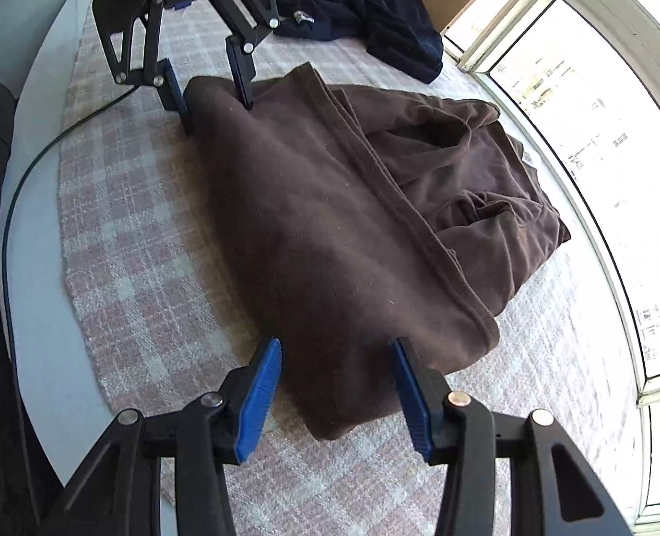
What's the distance from my viewpoint to the spot at pixel column 129, row 366 (millimeters)?
Roughly 122 mm from the viewpoint.

Give me the depth of the spot at pixel column 340, row 249. Give it in millimeters.
146 mm from the camera.

Based on this photo, what's the distance between the spot at pixel column 202, row 94 and the spot at pixel column 145, row 121 (millimeters)?
56 mm

Can you tell me which is farther away, the spot at pixel column 202, row 94 or the spot at pixel column 373, row 297?
My answer is the spot at pixel column 202, row 94.

Depth comparison between the spot at pixel column 145, row 121 and the spot at pixel column 272, row 209: which is farther?
The spot at pixel column 145, row 121, it's more distant.

How far away from the viewer does the spot at pixel column 211, row 120 sit (millimeters)?
Close to 168 mm.

